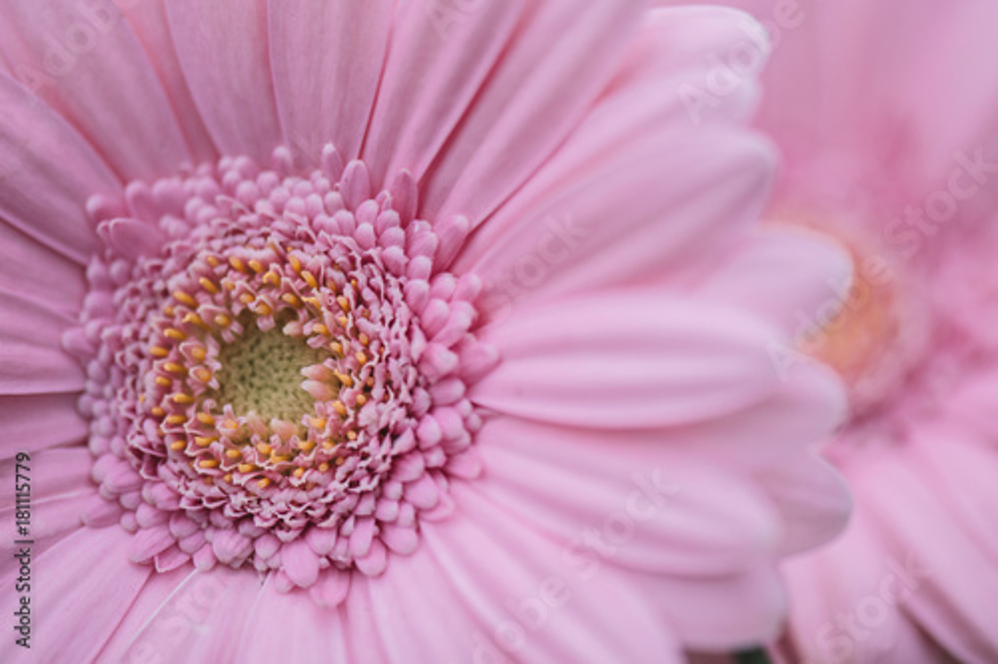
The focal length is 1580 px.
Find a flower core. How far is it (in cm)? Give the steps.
Location: (278, 367)
Endpoints: (242, 160), (318, 599)
Size in pixels = sqrt((318 - 242)**2 + (599 - 160)**2) = 446 px
Physical size ~ 3.8 cm
Depth = focal length * physical size / size in pixels = 1580 * 3.8 / 446 = 13.5 cm
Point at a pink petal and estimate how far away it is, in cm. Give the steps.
Location: (621, 216)
Endpoints: (466, 268), (773, 160)
Size in pixels = sqrt((773 - 466)**2 + (268 - 160)**2) = 325 px
Physical size ~ 2.3 cm
Depth = focal length * physical size / size in pixels = 1580 * 2.3 / 325 = 11.2 cm
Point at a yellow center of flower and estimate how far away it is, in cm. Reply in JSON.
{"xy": [266, 375], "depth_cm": 14.0}
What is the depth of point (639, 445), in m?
0.115
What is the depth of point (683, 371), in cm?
11.1
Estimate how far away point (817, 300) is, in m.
0.109
